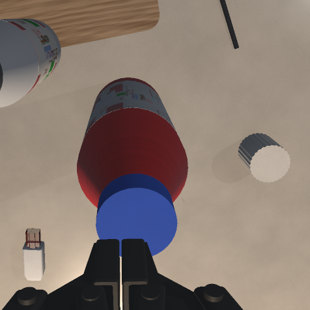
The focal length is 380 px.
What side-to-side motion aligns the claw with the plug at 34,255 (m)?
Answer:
0.075 m left
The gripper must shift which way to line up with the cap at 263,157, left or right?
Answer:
Right
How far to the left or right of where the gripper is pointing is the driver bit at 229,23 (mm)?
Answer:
80 mm right
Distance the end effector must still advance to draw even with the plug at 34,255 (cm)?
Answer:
17.8 cm
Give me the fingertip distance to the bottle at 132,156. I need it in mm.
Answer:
53 mm
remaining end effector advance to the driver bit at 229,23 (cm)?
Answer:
19.6 cm
